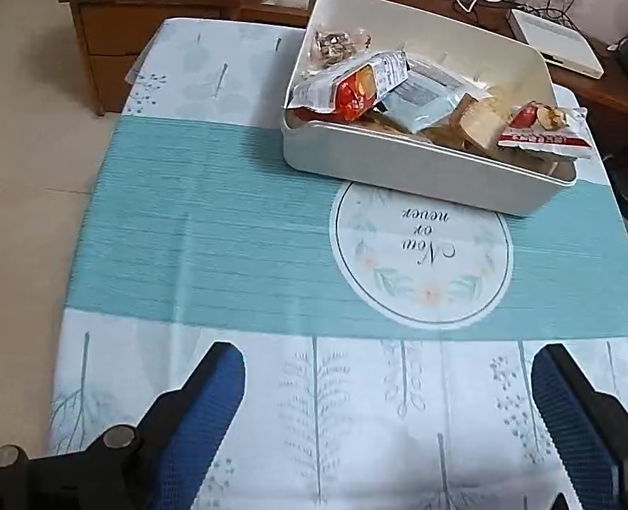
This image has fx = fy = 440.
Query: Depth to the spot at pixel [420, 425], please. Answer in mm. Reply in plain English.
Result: Looking through the camera, the spot at pixel [420, 425] is about 361 millimeters away.
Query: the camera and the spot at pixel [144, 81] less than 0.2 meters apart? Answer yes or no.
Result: no
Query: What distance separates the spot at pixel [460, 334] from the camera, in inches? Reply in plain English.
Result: Relative to the camera, the spot at pixel [460, 334] sits at a depth of 15.8 inches.
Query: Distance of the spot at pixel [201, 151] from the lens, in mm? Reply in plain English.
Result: The range from the camera to the spot at pixel [201, 151] is 453 millimeters.
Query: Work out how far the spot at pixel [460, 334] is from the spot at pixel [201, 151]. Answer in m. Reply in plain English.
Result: The distance from the spot at pixel [460, 334] to the spot at pixel [201, 151] is 0.327 meters.
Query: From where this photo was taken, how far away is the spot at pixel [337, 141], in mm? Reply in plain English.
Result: The camera is separated from the spot at pixel [337, 141] by 396 millimeters.
